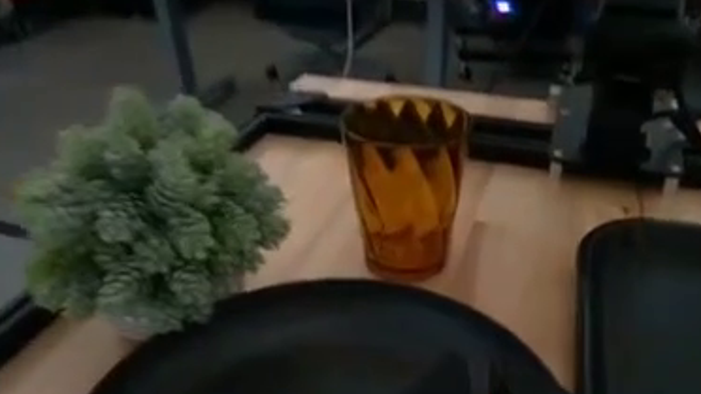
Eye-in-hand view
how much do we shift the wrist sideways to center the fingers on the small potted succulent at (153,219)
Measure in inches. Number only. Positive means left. 6.1
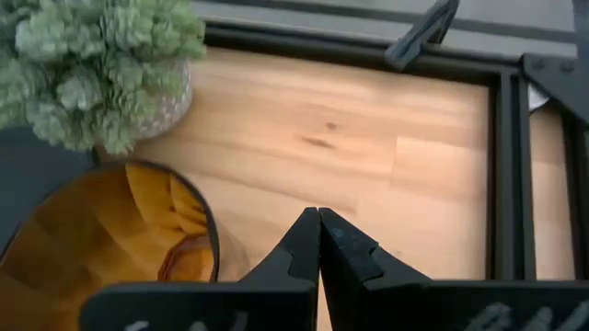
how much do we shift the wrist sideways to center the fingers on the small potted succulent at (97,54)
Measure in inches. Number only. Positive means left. 4.8
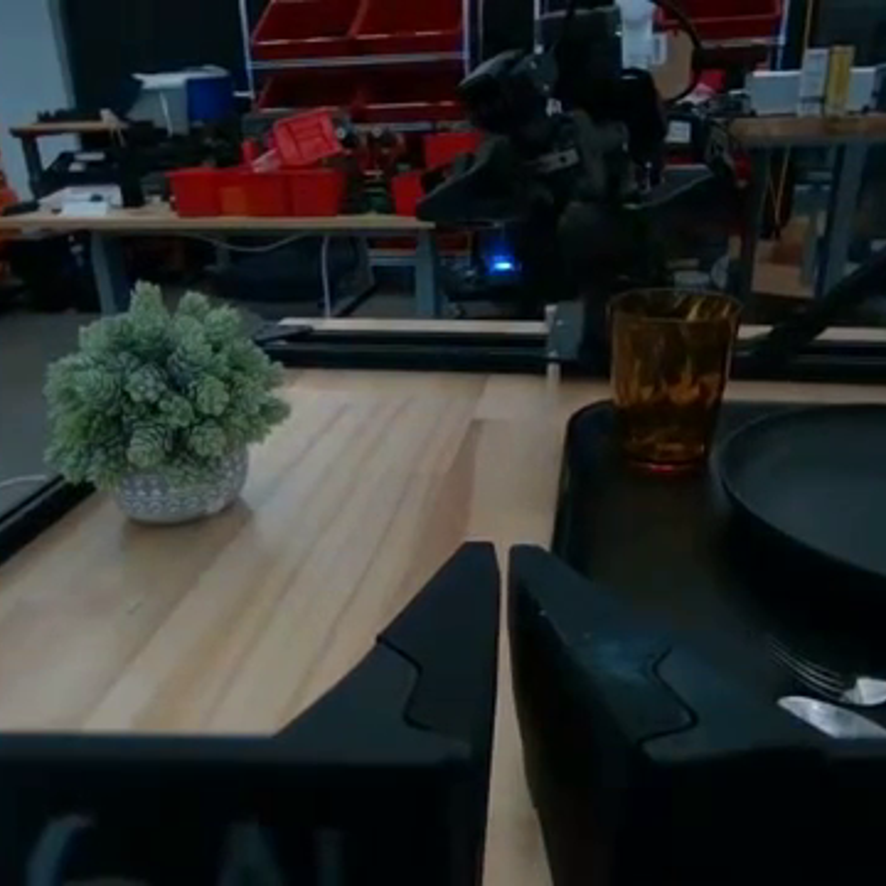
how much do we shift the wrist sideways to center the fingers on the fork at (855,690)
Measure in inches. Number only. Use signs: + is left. -6.7
